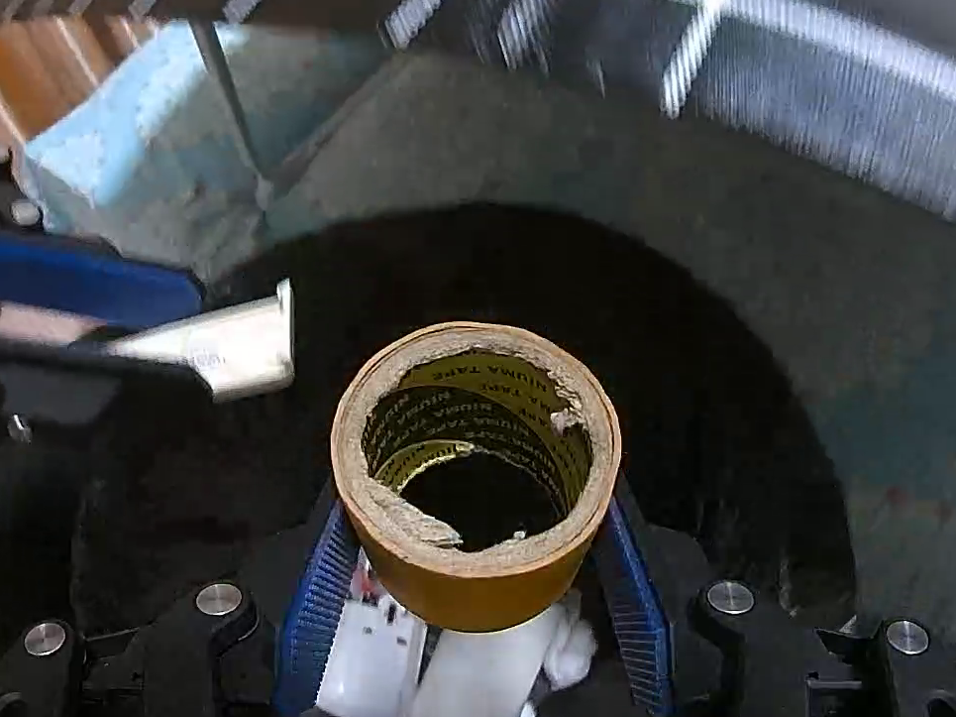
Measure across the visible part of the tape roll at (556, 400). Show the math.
True size ≈ 4.7 cm
Edge pixels: (339, 405), (594, 535)
Size in pixels = sqrt((594 - 339)^2 + (535 - 405)^2) = 286 px
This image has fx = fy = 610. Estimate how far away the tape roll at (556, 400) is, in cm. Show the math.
Depth = focal length * true size / size in pixels = 610 * 4.7 / 286 = 10.0 cm
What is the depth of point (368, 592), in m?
0.25
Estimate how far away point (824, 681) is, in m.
0.06
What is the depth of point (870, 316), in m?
0.31
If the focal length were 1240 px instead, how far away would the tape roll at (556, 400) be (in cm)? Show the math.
Depth = focal length * true size / size in pixels = 1240 * 4.7 / 286 = 20.4 cm
